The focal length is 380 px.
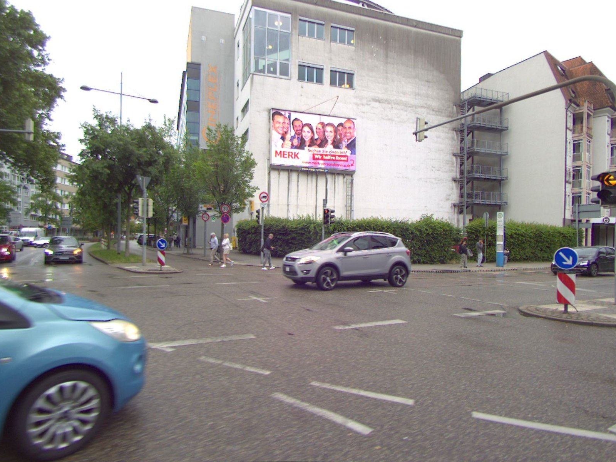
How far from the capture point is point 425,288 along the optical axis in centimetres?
1102

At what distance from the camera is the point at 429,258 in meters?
25.6

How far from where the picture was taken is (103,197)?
92.8ft

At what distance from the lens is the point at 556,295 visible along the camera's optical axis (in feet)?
26.0

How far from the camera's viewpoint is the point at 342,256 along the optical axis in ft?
36.8

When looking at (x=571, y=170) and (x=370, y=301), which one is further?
(x=571, y=170)

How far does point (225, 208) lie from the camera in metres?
24.0

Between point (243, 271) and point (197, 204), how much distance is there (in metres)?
13.9

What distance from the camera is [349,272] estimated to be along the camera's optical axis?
11.4 metres

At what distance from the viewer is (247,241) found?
103 feet

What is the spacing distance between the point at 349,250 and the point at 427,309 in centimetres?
388

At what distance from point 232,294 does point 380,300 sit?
11.5 feet

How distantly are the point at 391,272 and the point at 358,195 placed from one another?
97.6 ft

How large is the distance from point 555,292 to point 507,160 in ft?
145

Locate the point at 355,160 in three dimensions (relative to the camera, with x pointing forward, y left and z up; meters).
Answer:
(41.45, -5.05, 7.36)

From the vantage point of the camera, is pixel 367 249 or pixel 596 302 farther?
pixel 367 249

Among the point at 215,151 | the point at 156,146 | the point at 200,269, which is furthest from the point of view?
the point at 215,151

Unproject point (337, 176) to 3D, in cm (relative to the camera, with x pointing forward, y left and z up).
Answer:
(4061, -310, 552)

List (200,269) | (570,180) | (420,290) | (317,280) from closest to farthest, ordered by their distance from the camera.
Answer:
(420,290) < (317,280) < (200,269) < (570,180)

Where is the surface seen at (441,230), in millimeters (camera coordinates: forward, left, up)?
(25194, -8700, 38)

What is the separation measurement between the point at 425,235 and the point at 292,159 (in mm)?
17711

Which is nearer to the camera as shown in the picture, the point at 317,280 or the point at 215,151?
the point at 317,280

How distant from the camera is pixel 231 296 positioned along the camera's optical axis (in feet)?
28.9
